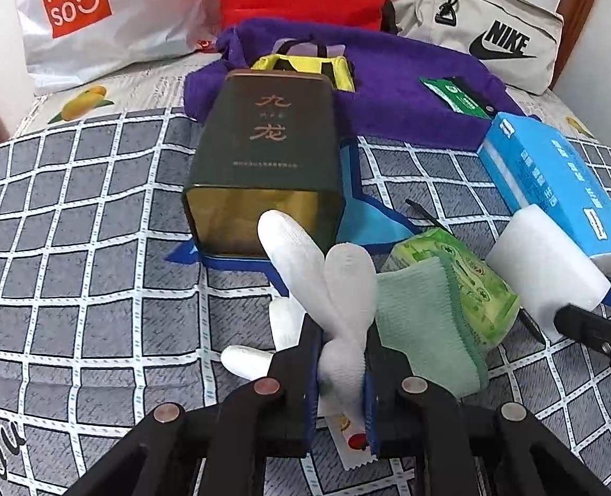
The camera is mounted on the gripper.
The z-distance from the camera to the beige Nike bag near column 491, row 22 is 0.339 m.
The image puts the white knitted glove near column 327, row 281 at a depth of 0.108 m.
A string stretched from the beige Nike bag near column 491, row 22 to the white knitted glove near column 327, row 281 would measure 0.495 m.
From the lens, the foam block near column 544, row 265 is about 0.161 m away.
